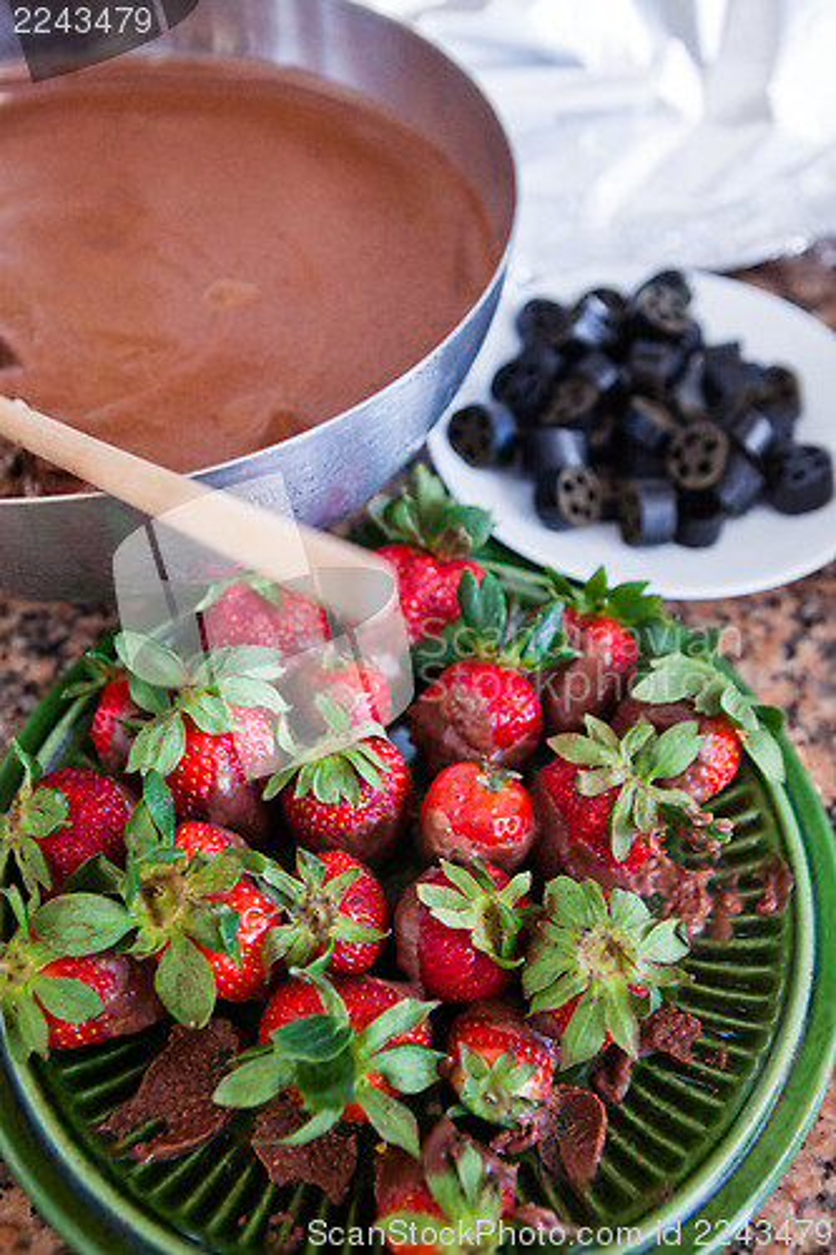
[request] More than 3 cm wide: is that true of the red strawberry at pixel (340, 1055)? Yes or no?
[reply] Yes.
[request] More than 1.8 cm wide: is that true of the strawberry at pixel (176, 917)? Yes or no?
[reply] Yes.
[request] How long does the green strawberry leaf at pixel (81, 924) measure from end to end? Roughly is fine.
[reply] 2 cm.
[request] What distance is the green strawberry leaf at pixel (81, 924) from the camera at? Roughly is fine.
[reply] 38 cm.
